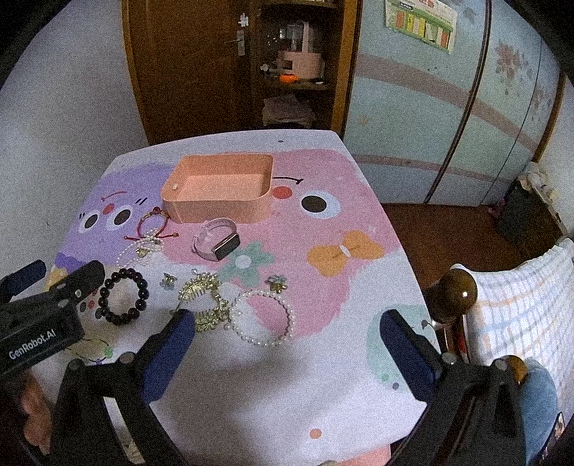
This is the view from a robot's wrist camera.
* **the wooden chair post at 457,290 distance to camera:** 365 mm
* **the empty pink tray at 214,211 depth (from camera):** 302 mm
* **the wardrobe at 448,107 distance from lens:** 745 mm
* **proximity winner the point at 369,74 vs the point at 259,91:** The point at 369,74
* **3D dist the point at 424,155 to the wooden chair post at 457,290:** 1014 mm
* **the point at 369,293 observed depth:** 259 mm
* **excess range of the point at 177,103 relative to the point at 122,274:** 925 mm
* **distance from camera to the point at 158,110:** 1174 mm
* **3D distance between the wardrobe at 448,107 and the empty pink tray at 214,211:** 1257 mm
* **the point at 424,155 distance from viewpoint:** 1029 mm
